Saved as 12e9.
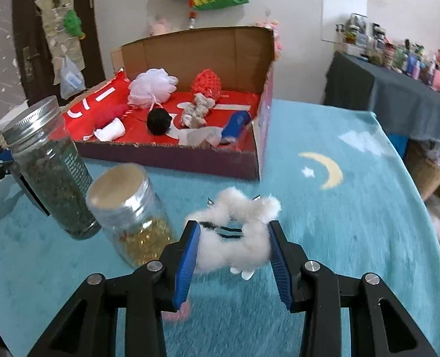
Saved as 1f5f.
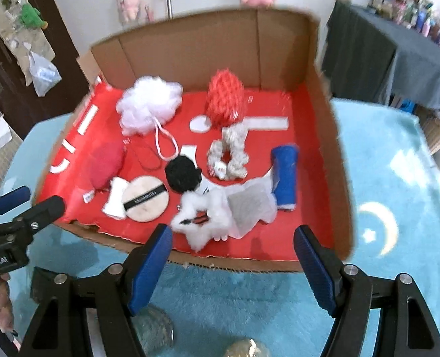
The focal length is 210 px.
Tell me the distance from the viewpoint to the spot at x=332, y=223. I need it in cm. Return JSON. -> {"estimate_cm": 15.5}
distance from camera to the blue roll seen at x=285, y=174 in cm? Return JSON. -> {"estimate_cm": 20.7}
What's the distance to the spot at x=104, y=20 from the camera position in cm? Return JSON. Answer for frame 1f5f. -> {"estimate_cm": 94.3}
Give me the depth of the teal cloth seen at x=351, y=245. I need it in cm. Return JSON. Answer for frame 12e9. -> {"estimate_cm": 14.2}
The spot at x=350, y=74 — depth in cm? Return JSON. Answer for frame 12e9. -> {"estimate_cm": 69.7}
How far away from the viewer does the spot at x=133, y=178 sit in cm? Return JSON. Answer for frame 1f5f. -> {"estimate_cm": 25.3}
